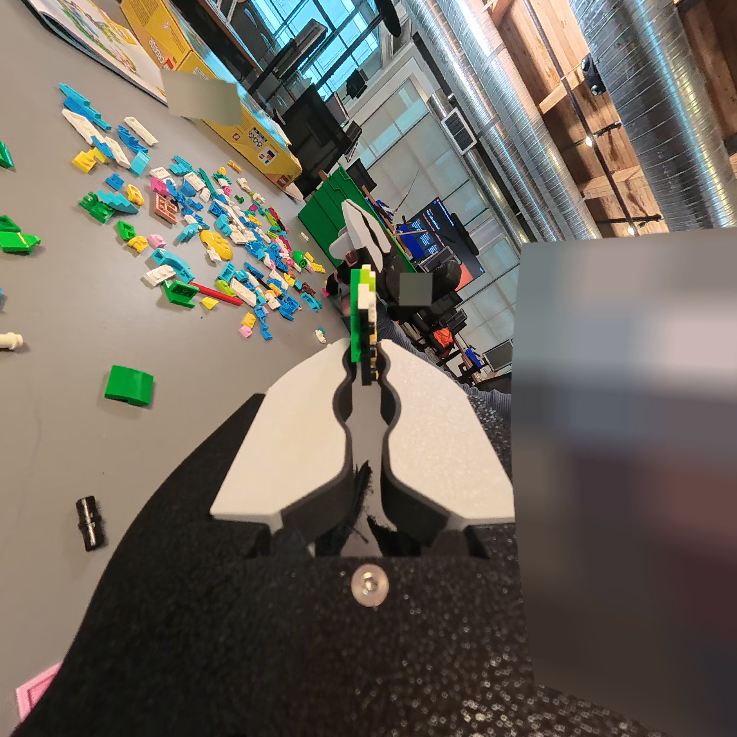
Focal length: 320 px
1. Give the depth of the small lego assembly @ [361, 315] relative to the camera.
0.107 m
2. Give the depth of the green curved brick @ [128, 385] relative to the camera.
0.138 m
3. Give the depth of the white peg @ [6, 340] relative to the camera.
0.109 m
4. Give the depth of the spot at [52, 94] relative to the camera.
0.217 m
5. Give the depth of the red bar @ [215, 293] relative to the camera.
0.234 m
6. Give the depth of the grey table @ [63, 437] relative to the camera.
0.112 m
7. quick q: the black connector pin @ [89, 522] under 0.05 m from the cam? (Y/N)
N
